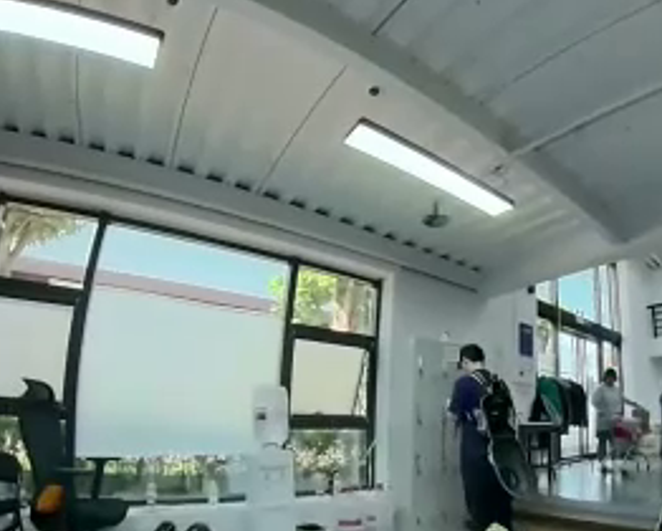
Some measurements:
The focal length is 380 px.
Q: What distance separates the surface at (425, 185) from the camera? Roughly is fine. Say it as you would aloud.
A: Three hundred eight centimetres
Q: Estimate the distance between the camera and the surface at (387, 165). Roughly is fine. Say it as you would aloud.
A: Two hundred ninety-six centimetres
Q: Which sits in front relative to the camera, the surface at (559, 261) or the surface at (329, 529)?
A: The surface at (329, 529)
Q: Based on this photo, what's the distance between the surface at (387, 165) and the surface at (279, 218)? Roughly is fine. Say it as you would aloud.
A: One hundred thirteen centimetres
